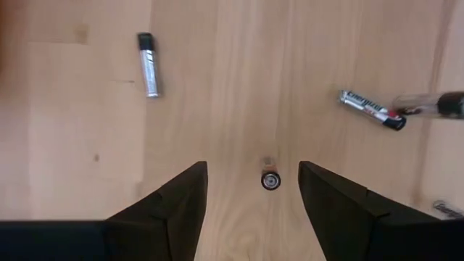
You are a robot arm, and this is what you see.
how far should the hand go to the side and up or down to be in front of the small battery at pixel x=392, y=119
Right: 86 millimeters and up: 15 millimeters.
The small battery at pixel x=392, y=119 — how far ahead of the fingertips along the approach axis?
40 millimeters.
